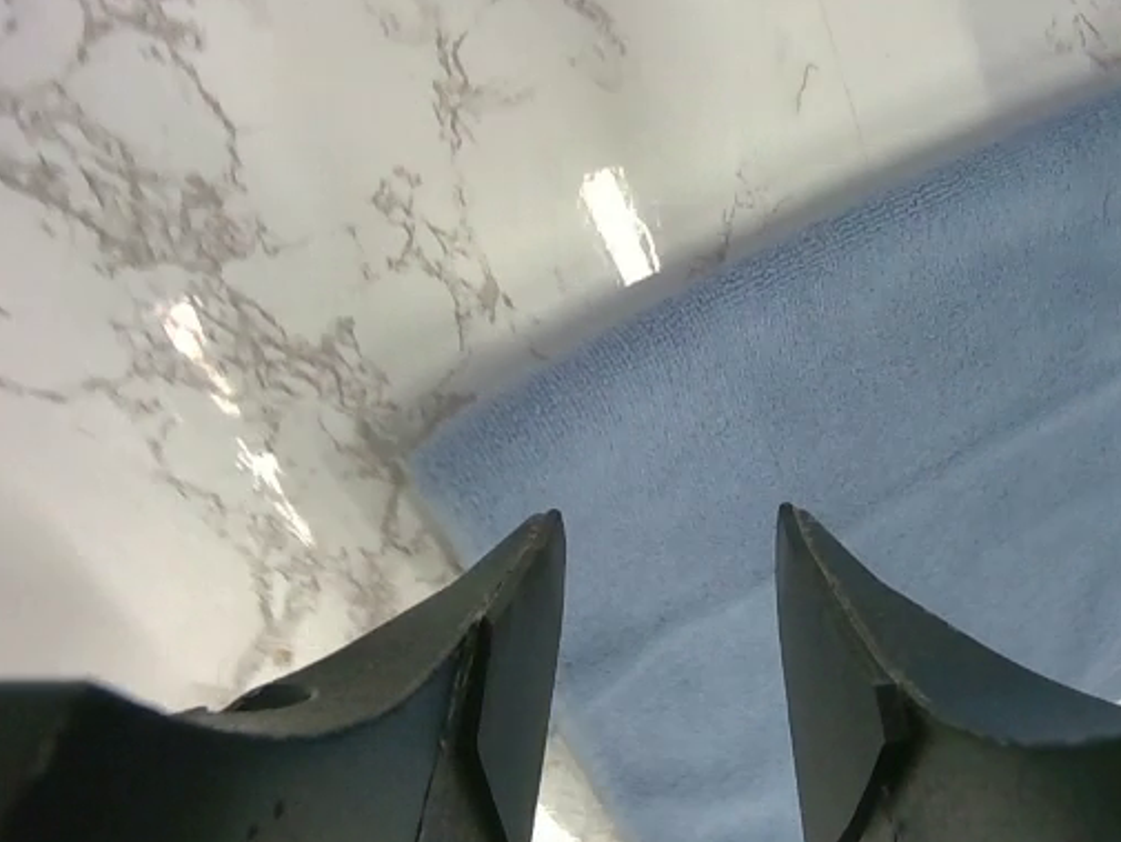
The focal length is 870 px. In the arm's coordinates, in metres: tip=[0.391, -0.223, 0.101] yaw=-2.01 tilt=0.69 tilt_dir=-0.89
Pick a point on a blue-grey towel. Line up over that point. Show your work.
Blue-grey towel: pixel (957, 369)
Spot straight below the gripper: (557, 405)
Gap right in the image ≈ 0.129 m
Gap up in the image ≈ -0.001 m
Image right, in the arm's axes = (cos(yaw), sin(yaw)) = (cos(-2.01), sin(-2.01)) = (-0.425, -0.905)
Image up, in the arm's axes = (-sin(yaw), cos(yaw)) = (0.905, -0.425)
Move = gap right · image right + gap up · image up = 0.129 · (-0.425, -0.905) + (-0.001) · (0.905, -0.425) = (-0.056, -0.116) m
Target = tip + move = (0.391, -0.223) + (-0.056, -0.116) = (0.335, -0.339) m
Length of the move = √((-0.056)² + (-0.116)²) = 0.129 m
Lined up already (within 0.02 m)? 0.129 ≥ 0.02, so no
